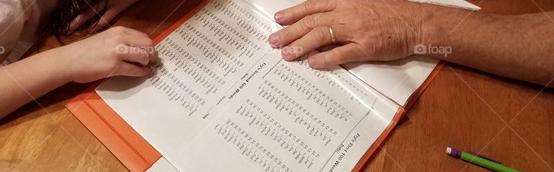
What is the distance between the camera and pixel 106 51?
2.17ft

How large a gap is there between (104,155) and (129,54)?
0.17 m

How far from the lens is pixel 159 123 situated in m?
0.65

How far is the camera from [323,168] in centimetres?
62

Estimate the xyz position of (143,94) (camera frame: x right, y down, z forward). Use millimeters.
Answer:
(-226, 15, 676)

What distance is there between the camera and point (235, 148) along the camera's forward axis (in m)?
0.63

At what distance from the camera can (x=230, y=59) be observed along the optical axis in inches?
28.7

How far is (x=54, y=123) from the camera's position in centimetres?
65

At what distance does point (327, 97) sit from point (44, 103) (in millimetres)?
478

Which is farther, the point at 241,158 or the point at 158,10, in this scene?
the point at 158,10

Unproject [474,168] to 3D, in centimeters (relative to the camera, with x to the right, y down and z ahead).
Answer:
(30, 13, 63)

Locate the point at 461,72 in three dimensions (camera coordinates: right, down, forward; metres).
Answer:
(0.33, -0.02, 0.73)

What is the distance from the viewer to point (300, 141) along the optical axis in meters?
0.64

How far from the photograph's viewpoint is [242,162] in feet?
2.02

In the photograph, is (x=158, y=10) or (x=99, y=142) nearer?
(x=99, y=142)

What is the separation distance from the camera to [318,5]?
77 cm

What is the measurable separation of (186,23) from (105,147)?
0.28 m

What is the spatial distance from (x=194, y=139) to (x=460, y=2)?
0.59 metres

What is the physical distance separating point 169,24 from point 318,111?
1.11 ft

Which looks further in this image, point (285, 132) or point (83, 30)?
point (83, 30)

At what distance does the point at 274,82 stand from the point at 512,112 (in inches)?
15.9
